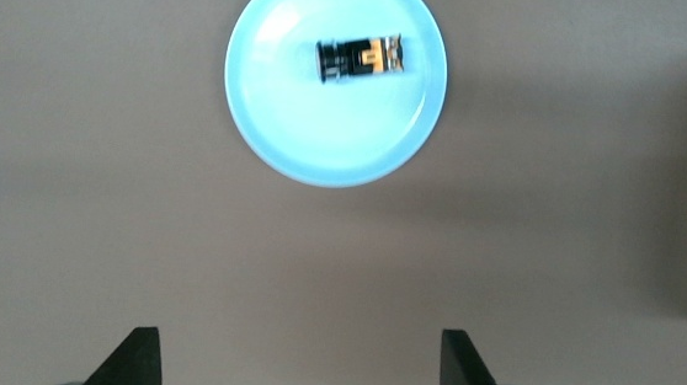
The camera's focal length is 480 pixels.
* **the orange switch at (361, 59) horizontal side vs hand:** right
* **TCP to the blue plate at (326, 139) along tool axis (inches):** 11
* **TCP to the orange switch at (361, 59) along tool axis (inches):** 9
